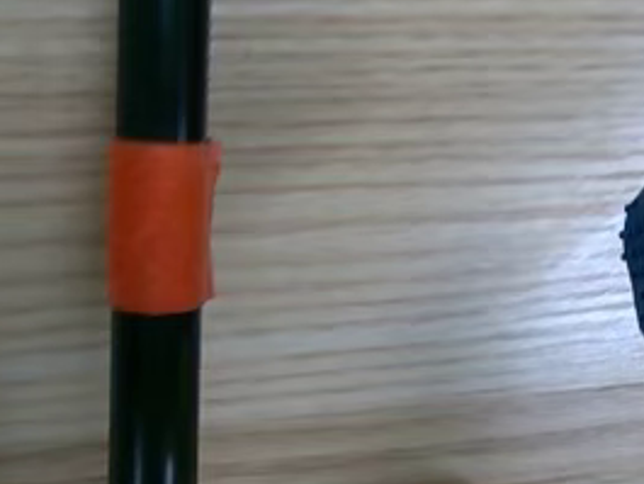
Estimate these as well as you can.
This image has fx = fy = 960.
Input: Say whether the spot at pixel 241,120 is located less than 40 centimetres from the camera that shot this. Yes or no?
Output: yes
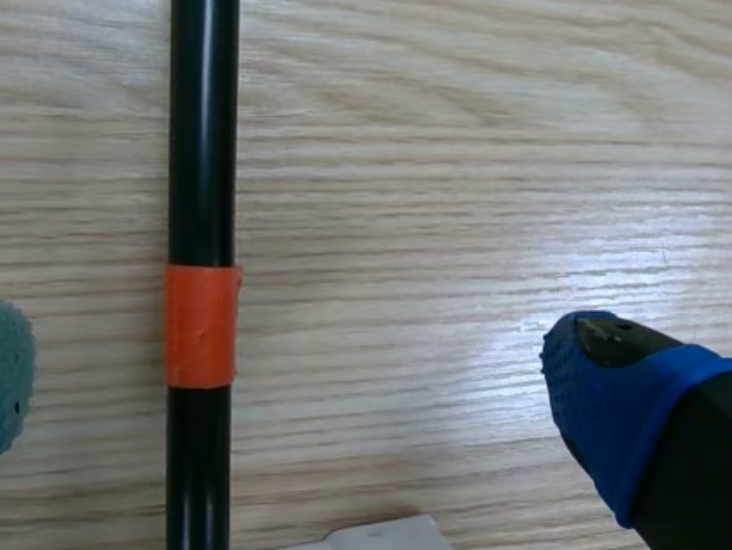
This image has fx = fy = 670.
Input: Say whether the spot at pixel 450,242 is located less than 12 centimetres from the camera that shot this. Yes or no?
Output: no
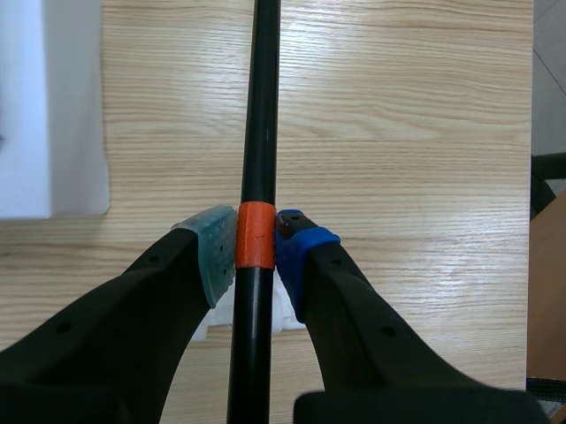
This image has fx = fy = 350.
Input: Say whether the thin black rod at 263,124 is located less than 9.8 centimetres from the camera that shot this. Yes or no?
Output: no
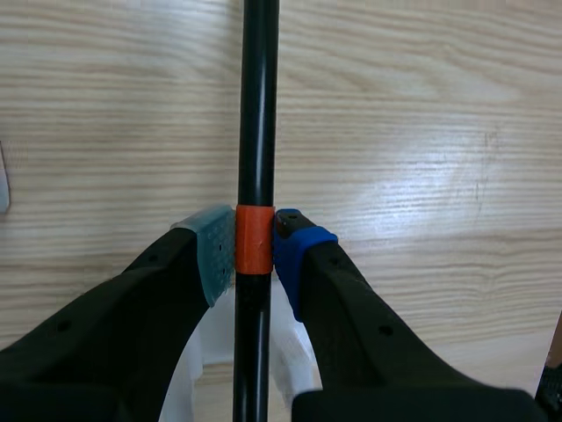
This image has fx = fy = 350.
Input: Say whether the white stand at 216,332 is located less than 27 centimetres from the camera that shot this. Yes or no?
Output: yes
